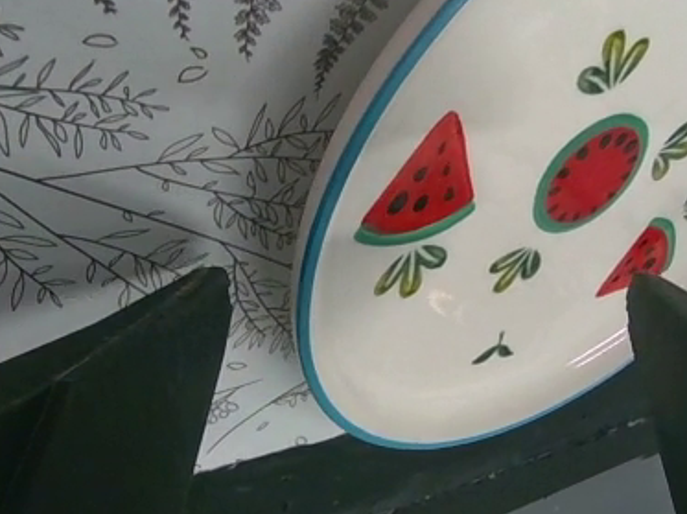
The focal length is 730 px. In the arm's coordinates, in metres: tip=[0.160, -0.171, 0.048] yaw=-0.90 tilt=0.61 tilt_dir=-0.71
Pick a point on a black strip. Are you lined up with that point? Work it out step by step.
Black strip: at (466, 490)
Where the gripper would land if lowered straight down: (367, 218)
Gap right in the image ~ 0.044 m
Gap up in the image ~ -0.218 m
Image right, in the arm's axes = (cos(yaw), sin(yaw)) = (cos(-0.90), sin(-0.90)) = (0.622, -0.783)
Image up, in the arm's axes = (-sin(yaw), cos(yaw)) = (0.783, 0.622)
Move = gap right * image right + gap up * image up = 0.044 * (0.622, -0.783) + (-0.218) * (0.783, 0.622) = (-0.143, -0.170) m
Goal = tip + move = (0.160, -0.171) + (-0.143, -0.170) = (0.017, -0.341) m
Distance to move = sqrt((-0.143)**2 + (-0.170)**2) = 0.222 m
Lined up (within 0.02 m)? 0.222 >= 0.02, so no
